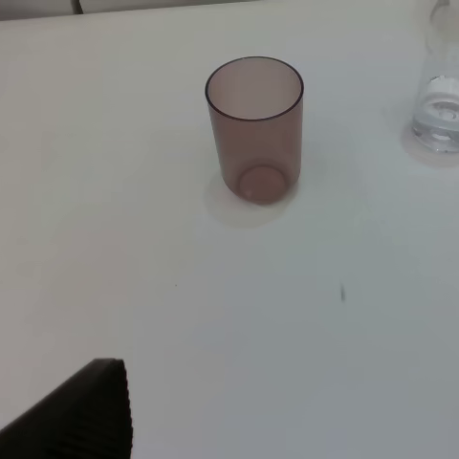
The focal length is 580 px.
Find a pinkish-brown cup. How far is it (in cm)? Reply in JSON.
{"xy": [255, 129], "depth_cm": 40.6}
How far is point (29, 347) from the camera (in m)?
0.391
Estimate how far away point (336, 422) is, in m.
0.362
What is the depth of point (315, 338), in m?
0.398
